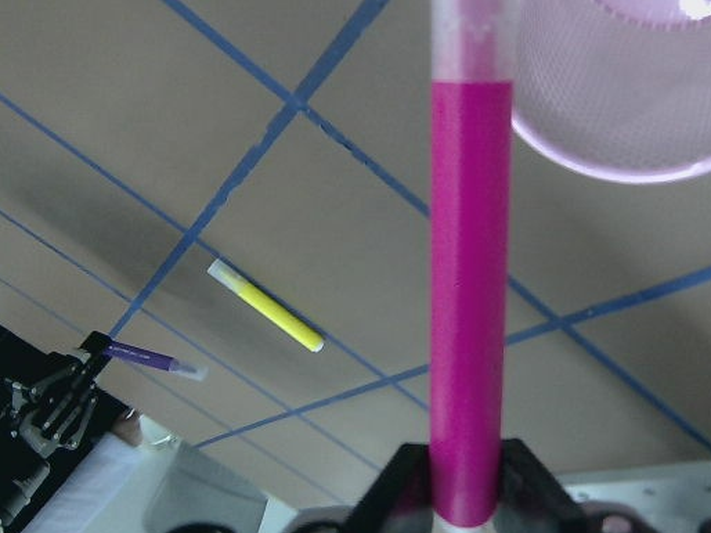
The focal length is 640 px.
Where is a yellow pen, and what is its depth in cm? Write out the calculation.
Position in the image: (220, 270)
Endpoints: (212, 265), (321, 347)
Size in pixels = sqrt((321 - 212)^2 + (347 - 265)^2) = 136 px
Physical size ≈ 13.1 cm
Distance from the camera = focal length * physical size / size in pixels = 640 * 13.1 / 136 = 61.6 cm
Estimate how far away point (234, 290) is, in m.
0.606
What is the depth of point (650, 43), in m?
0.261
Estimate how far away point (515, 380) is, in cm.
54.9
